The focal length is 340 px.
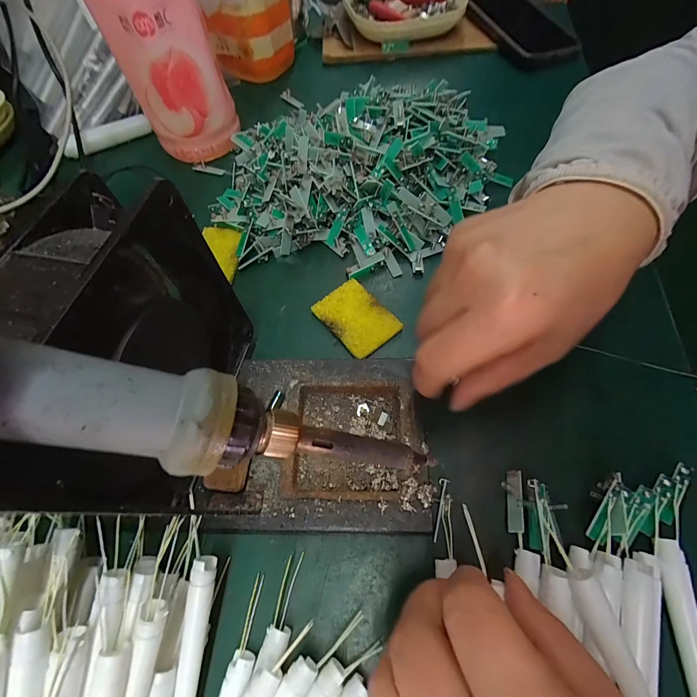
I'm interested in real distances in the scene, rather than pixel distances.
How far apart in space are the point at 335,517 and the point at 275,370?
95 mm

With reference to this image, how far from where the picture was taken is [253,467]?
196 millimetres

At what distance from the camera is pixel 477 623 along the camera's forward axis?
0.351 feet

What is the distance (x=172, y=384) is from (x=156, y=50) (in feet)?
1.046

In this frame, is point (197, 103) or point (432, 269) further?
point (197, 103)

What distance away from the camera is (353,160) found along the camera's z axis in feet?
0.863

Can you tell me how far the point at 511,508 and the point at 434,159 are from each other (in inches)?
10.02

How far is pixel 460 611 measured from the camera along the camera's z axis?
0.113m

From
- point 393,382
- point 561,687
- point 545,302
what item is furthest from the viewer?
point 393,382

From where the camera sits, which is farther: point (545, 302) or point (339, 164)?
point (339, 164)

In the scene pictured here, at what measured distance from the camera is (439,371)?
15.7 cm

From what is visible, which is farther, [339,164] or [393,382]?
[339,164]

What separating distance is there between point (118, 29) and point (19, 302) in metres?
0.270

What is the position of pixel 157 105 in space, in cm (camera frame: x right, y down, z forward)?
(-16.6, -21.0, 29.5)

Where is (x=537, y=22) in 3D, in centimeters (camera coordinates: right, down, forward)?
(21.6, -37.3, 39.0)

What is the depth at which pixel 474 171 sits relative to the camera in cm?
29.1

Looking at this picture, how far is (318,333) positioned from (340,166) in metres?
0.130

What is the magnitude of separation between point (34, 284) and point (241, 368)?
0.408ft

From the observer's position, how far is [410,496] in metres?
0.181

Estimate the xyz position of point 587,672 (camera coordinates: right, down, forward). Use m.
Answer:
(0.079, 0.107, 0.113)

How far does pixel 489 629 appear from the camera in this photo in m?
0.104

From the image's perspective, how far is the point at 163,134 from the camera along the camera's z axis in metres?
0.317

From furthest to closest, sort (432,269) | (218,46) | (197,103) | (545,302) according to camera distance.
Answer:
(218,46), (197,103), (432,269), (545,302)
